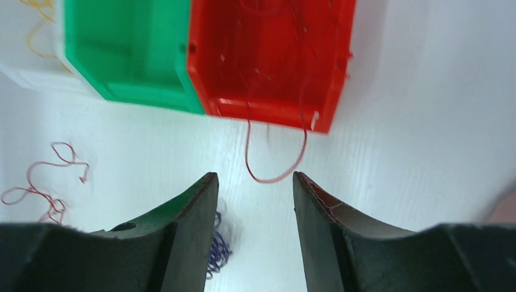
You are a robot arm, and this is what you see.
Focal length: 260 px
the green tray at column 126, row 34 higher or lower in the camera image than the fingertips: higher
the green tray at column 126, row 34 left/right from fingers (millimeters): 140 left
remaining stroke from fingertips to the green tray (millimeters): 191
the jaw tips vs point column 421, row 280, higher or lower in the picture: higher
